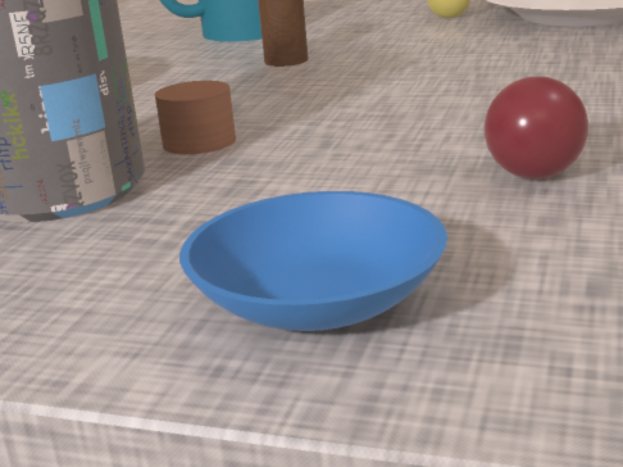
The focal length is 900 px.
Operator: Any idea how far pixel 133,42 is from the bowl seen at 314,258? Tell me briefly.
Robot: Roughly 45.0 cm in a straight line.
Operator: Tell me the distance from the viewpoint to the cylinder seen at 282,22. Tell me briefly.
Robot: Maybe 59.0 cm.
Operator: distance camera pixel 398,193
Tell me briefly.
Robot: Approximately 37.8 cm.
